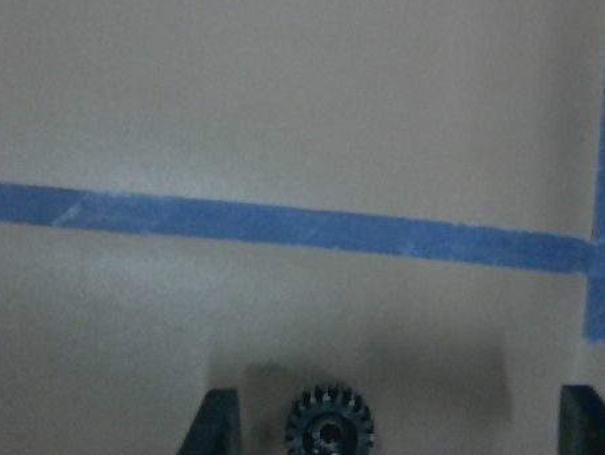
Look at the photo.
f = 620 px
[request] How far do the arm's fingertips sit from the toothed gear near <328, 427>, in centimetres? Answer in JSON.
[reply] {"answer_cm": 1.8}
